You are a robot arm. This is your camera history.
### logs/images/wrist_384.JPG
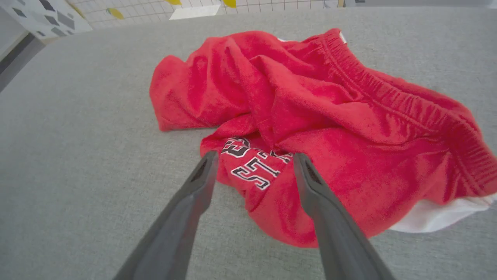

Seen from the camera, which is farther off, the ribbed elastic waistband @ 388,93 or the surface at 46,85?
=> The surface at 46,85 is more distant.
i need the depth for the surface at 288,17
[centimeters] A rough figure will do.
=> It's roughly 26cm from the lens.
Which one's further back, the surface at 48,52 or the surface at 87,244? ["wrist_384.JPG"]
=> I'd go with the surface at 48,52.
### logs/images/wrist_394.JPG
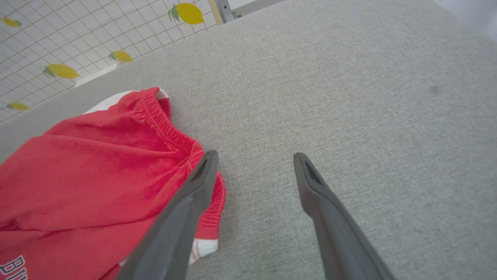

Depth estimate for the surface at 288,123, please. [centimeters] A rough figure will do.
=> It's 19cm away.
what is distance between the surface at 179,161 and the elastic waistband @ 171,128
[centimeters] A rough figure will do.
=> My estimate is 3cm.
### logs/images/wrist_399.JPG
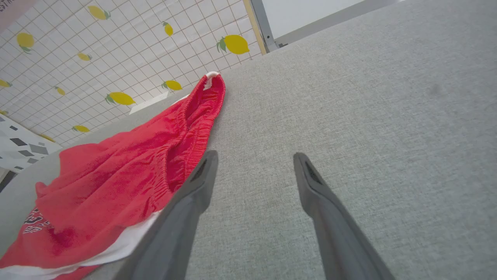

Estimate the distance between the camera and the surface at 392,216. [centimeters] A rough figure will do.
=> It's about 12cm away.
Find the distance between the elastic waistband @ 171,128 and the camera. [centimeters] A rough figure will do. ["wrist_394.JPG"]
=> Close to 18cm.
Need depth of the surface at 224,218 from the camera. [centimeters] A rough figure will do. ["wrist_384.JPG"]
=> Around 15cm.
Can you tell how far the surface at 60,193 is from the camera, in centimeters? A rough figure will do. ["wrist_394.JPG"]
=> 17cm from the camera.
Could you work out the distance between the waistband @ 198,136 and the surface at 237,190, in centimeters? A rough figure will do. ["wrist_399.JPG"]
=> The distance is about 8cm.
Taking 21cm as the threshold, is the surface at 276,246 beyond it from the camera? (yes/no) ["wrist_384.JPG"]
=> No.
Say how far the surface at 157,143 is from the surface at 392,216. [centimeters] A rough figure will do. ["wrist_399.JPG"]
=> Somewhere around 22cm.
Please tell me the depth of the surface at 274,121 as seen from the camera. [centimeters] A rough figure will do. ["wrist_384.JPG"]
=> I'd say 14cm.
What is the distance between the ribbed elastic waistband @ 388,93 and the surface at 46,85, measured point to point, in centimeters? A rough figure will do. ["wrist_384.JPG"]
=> The distance is about 43cm.
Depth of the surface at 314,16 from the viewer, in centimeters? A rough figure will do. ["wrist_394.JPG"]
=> I'd say 27cm.
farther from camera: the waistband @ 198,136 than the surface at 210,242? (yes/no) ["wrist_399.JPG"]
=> Yes.
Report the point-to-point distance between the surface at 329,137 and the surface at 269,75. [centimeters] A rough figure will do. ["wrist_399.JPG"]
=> About 13cm, straight-line.
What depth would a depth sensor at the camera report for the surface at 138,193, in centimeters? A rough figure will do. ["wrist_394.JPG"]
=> 16cm.
